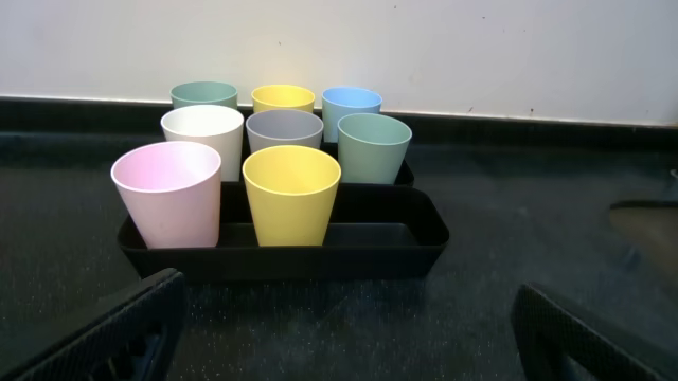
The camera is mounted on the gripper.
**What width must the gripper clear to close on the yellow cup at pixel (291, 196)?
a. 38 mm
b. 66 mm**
b. 66 mm

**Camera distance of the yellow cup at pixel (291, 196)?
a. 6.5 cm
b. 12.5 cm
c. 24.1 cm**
c. 24.1 cm

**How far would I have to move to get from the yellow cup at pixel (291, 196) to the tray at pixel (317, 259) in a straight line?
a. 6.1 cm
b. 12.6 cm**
a. 6.1 cm

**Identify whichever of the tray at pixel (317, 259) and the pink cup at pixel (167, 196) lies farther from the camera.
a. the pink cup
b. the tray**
b. the tray

